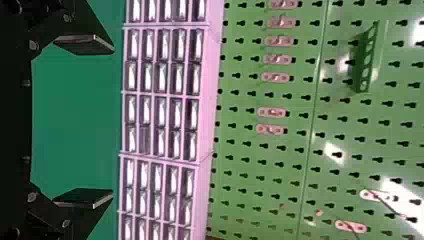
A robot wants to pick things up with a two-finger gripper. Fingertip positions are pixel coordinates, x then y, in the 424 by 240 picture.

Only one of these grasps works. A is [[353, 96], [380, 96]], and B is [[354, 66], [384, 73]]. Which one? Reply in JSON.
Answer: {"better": "B", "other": "off_balance"}

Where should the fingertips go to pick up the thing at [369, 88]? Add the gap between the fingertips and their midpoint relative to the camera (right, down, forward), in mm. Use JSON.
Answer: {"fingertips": [[355, 65], [387, 52]], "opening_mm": 69, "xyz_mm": [374, -149, 506]}

